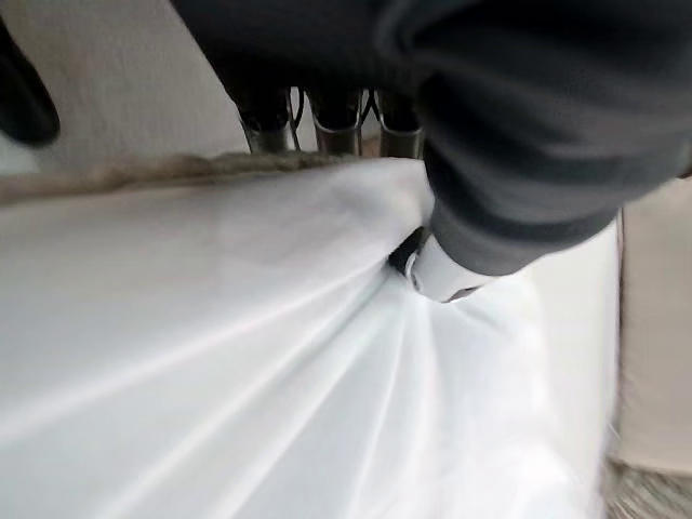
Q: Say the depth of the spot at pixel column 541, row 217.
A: 0.081 meters
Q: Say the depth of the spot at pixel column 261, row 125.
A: 0.122 meters
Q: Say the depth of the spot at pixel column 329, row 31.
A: 0.065 meters
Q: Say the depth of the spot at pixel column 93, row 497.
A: 0.116 meters
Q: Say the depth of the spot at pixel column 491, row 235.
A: 0.091 meters
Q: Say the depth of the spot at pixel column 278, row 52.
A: 0.079 meters
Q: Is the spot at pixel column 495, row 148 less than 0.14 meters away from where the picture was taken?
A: yes
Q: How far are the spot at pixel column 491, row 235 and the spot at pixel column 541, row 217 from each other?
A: 0.013 meters
